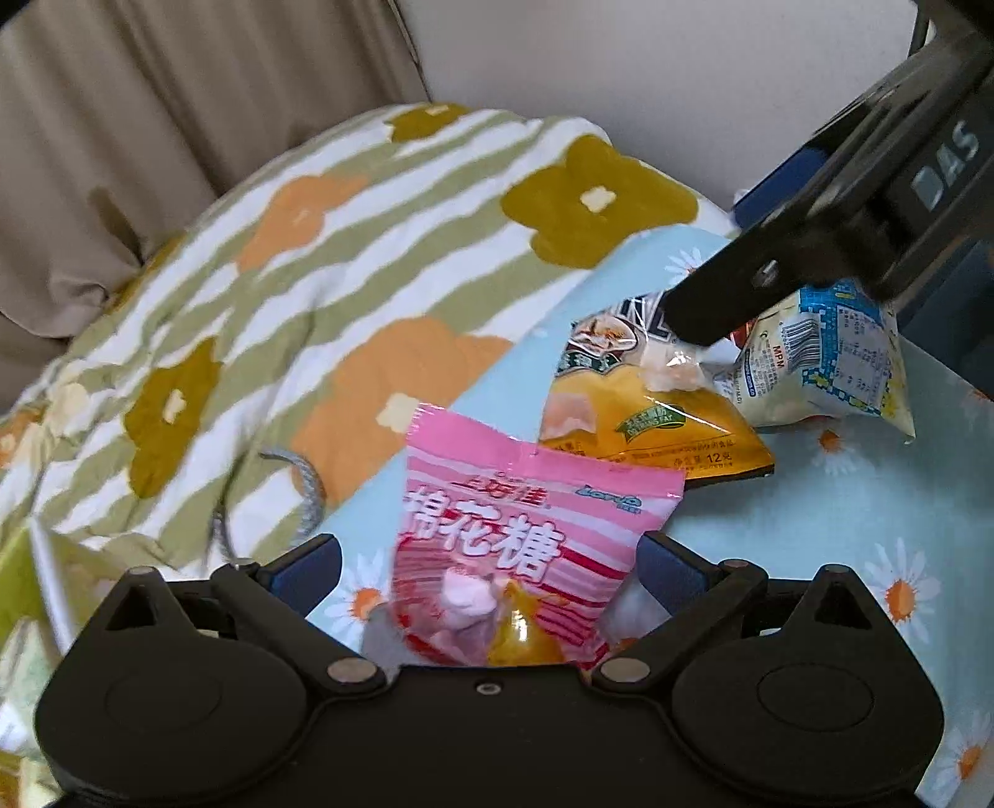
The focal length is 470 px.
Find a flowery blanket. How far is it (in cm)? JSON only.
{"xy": [364, 276], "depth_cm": 62.2}
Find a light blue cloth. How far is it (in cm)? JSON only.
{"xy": [861, 498], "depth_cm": 18.7}
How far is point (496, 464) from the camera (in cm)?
17.9
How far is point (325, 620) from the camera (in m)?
0.211
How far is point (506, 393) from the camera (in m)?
0.259
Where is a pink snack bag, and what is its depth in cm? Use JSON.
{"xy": [515, 539], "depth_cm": 15.0}
